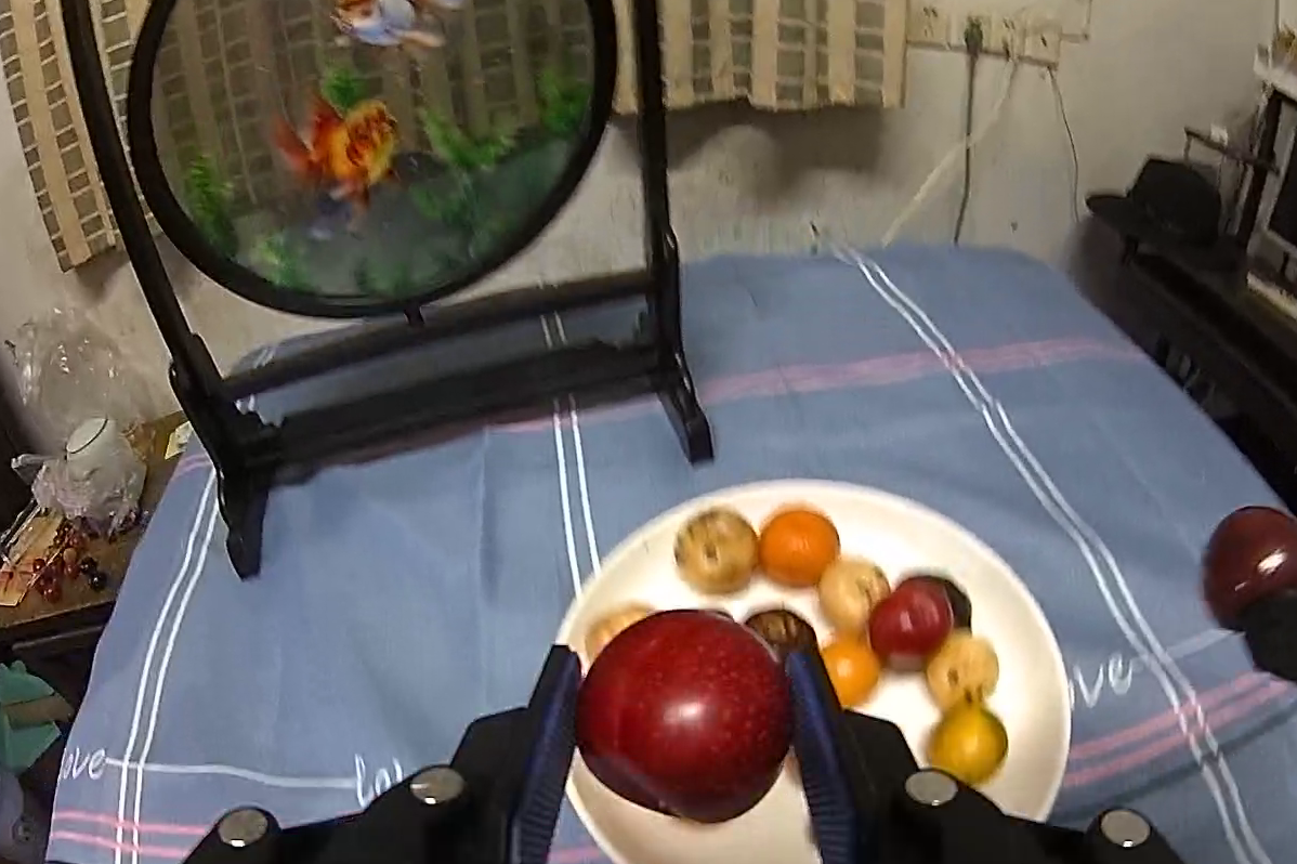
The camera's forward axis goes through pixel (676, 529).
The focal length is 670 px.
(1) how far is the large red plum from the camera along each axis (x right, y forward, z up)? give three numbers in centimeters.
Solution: [0.1, 10.0, -3.5]
